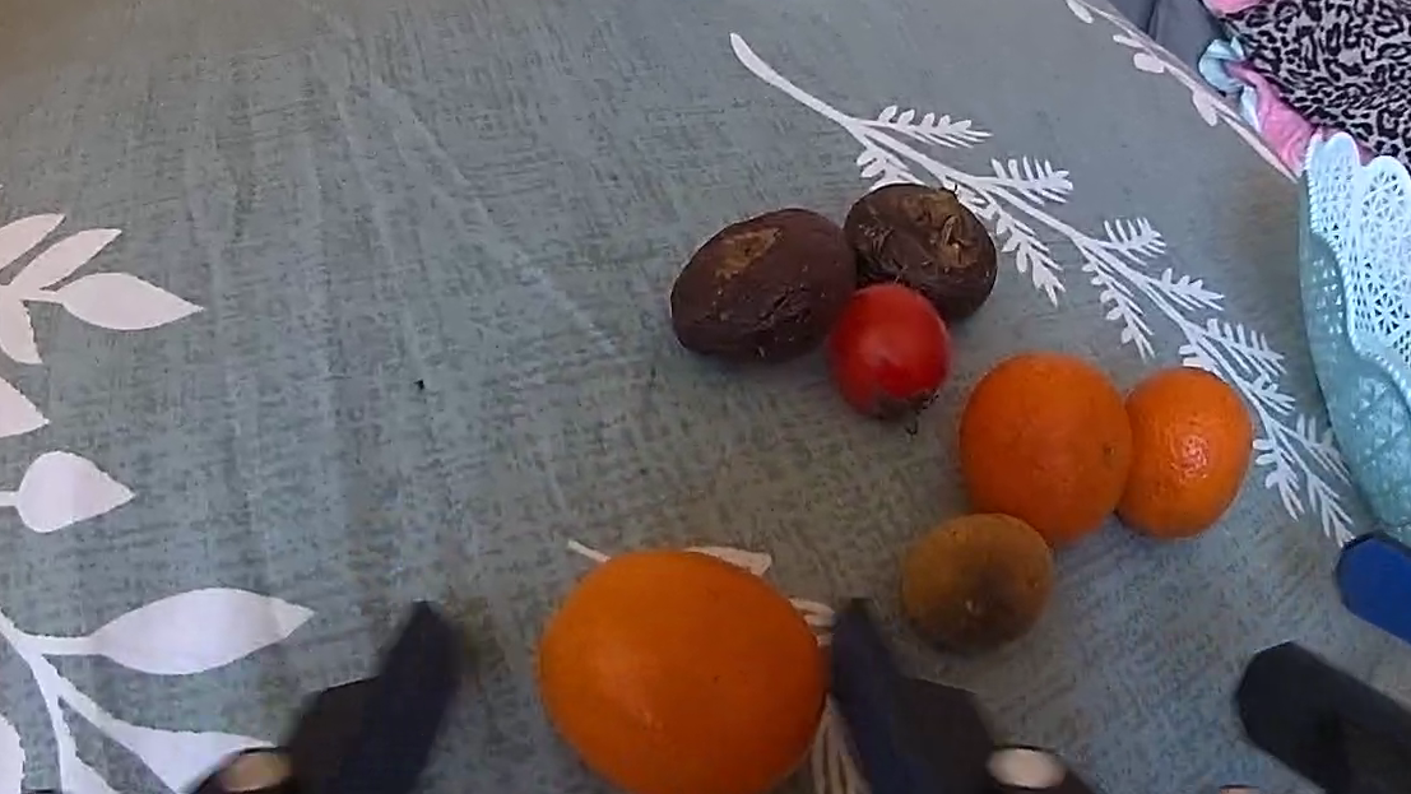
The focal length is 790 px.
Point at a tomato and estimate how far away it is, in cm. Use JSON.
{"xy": [891, 347], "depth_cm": 15.4}
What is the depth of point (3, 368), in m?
0.139
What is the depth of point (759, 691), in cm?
10.0
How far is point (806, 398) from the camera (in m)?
0.167
